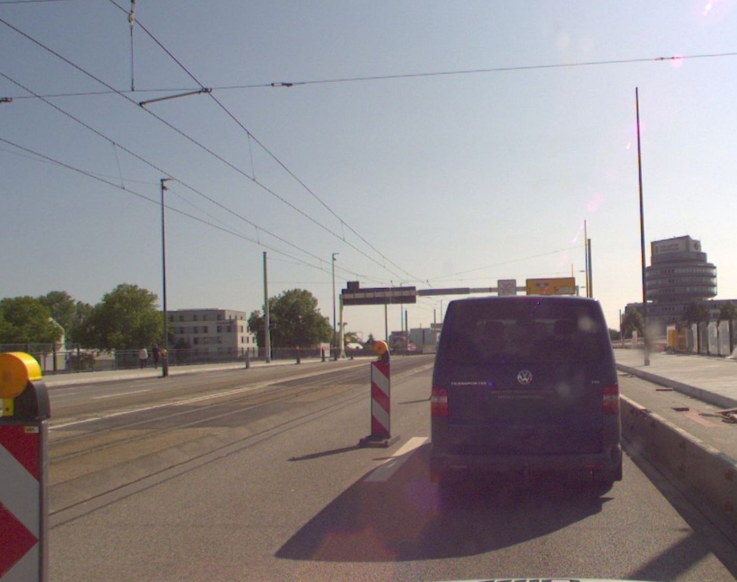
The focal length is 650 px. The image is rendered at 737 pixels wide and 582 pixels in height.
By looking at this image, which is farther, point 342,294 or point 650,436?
point 342,294

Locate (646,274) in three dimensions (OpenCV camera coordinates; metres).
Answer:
(12.03, -0.77, 26.43)

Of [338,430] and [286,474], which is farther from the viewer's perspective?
[338,430]

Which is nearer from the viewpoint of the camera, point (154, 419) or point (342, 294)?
point (154, 419)

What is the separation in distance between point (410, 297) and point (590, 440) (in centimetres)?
7428

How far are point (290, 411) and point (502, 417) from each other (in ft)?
25.8

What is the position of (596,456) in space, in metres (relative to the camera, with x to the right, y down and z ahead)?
(2.03, 1.45, 5.43)

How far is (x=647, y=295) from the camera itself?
26.2m

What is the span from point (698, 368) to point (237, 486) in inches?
761

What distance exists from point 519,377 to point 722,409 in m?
8.31

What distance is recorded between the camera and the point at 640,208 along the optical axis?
26.5 metres

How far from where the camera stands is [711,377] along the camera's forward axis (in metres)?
17.0

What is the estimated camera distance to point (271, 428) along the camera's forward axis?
1156cm

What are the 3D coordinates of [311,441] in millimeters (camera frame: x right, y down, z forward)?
(-785, 2233, 10055)

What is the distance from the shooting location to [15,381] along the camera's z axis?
37423 millimetres

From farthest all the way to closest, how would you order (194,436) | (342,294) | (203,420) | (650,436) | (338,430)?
(342,294), (203,420), (338,430), (194,436), (650,436)

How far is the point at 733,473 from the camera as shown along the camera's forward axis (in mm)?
4598

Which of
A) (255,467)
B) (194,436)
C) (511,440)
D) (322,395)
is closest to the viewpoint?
(511,440)

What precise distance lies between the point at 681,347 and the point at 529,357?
124 ft

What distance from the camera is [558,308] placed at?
5.74m

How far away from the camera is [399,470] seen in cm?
749

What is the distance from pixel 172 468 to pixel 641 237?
76.8 ft

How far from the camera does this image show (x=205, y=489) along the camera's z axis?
23.3ft
